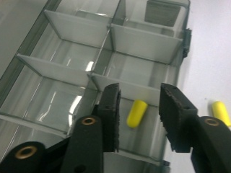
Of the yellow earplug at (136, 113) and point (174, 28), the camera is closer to the yellow earplug at (136, 113).
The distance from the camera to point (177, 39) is one hundred twenty-seven millimetres.
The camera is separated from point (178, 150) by seventy-three millimetres.
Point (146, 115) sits one hundred forty-nine millimetres from the camera.
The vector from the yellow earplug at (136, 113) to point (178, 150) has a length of sixty-six millimetres.
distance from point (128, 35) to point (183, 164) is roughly one hundred twenty-five millimetres
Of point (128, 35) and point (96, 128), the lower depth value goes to point (96, 128).
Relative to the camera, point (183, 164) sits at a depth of one hundred thirty-three millimetres.
